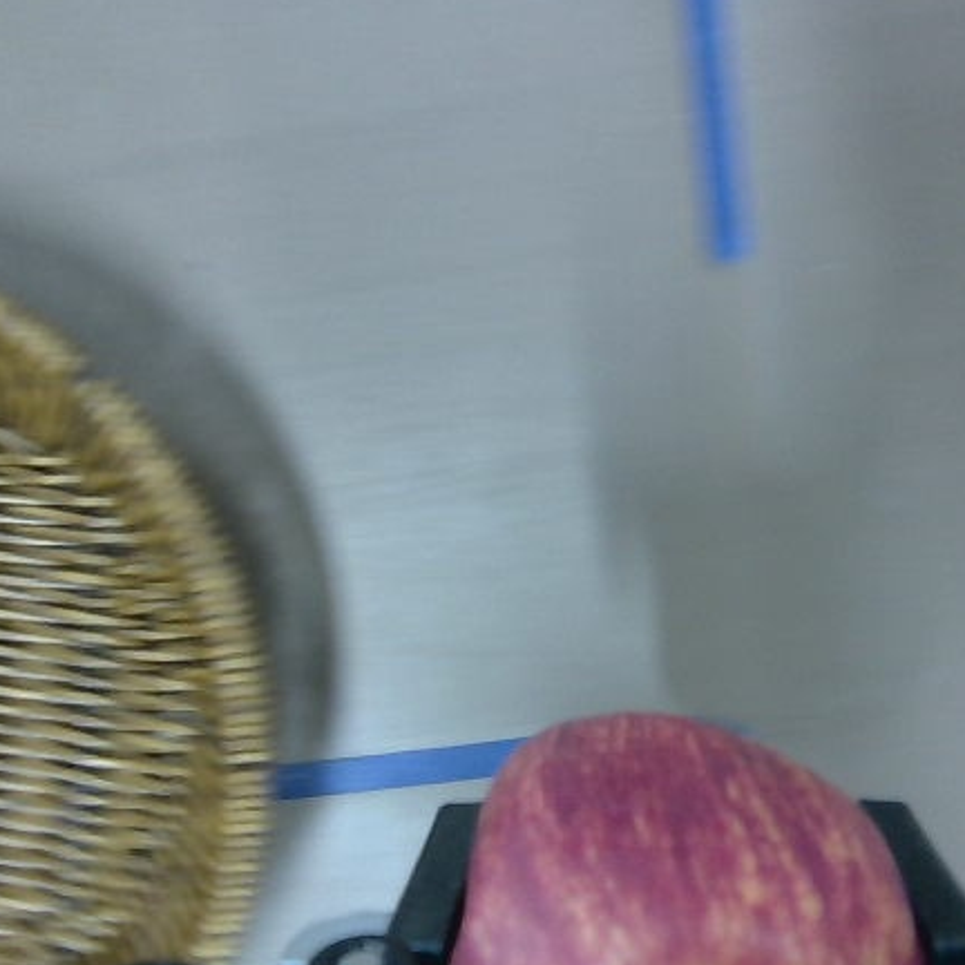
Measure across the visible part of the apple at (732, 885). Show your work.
True span ≈ 4.9 cm
Opposite edges: (467, 885), (901, 885)
Span in pixels = 901 − 467 = 434 px
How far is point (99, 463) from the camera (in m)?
0.253
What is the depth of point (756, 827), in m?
0.113
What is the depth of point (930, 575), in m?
0.264
